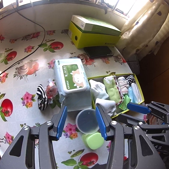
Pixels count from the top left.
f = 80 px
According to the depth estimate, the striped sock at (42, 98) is 20.2 centimetres from the camera.
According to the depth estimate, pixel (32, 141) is 5.6 centimetres from the camera.
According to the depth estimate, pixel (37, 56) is 29.2 centimetres from the camera.
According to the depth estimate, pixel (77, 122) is 18.3 centimetres from the camera.
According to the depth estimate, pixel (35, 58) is 28.6 centimetres from the camera.
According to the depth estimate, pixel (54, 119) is 8.3 centimetres from the camera.
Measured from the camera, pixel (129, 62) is 67.8 centimetres away.
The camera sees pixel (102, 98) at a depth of 26.1 centimetres.
